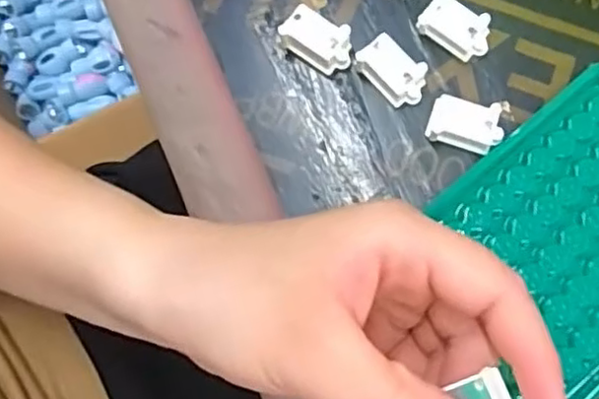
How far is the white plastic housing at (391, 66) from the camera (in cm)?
27.0
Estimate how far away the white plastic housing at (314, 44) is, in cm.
27.2
